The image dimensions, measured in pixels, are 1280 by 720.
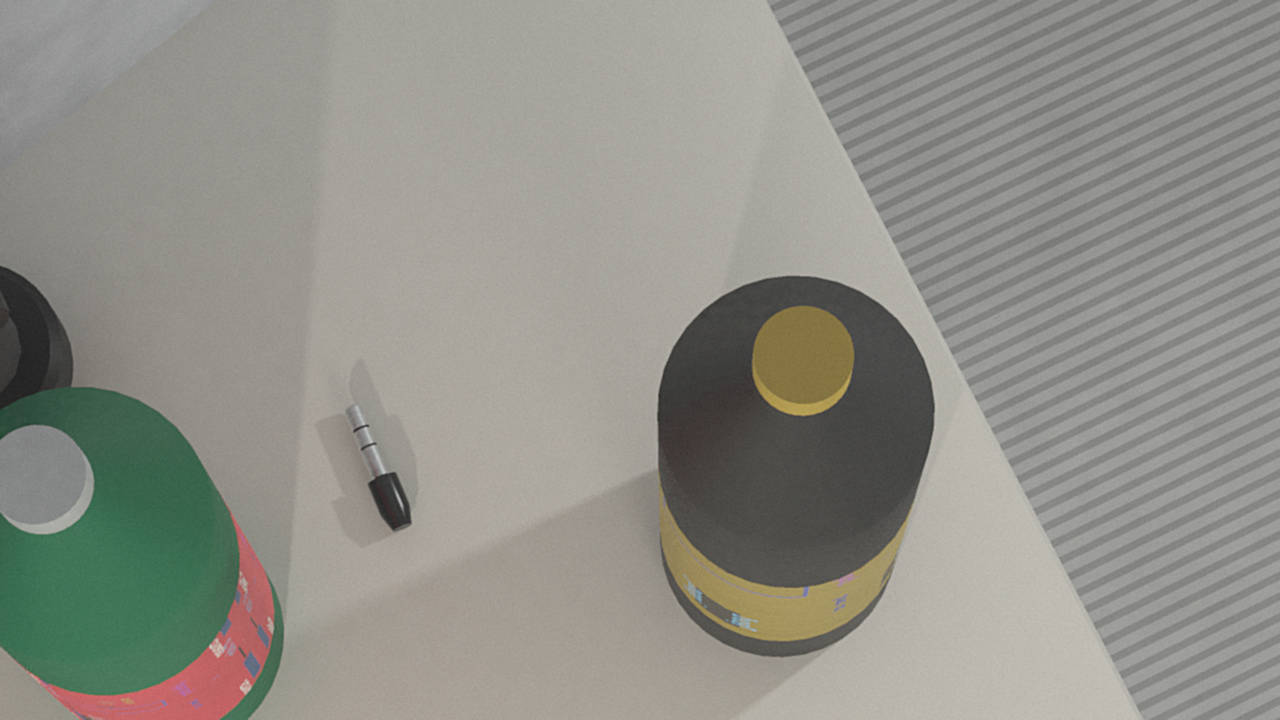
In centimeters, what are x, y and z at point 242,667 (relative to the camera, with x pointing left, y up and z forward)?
(13.9, -10.8, 141.3)

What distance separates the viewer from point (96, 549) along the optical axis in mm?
1222

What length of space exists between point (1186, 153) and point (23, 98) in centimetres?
103.4

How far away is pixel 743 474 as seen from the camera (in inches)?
48.99

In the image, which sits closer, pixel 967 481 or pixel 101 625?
pixel 101 625

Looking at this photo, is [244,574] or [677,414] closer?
[677,414]

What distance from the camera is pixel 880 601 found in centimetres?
149.5

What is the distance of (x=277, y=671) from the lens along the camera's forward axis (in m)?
1.49

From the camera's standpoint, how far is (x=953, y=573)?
149.7 centimetres

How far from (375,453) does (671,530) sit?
0.552 ft

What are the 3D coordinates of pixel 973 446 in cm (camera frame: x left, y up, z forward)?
(-12.5, -3.2, 150.8)

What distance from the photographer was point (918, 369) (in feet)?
4.17

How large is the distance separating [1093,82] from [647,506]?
0.94 m

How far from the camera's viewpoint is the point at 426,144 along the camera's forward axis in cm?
153.6

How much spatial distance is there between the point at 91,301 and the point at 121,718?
20.1 cm

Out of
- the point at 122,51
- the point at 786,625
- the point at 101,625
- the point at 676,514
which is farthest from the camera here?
the point at 122,51

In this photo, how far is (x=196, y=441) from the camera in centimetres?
151.1
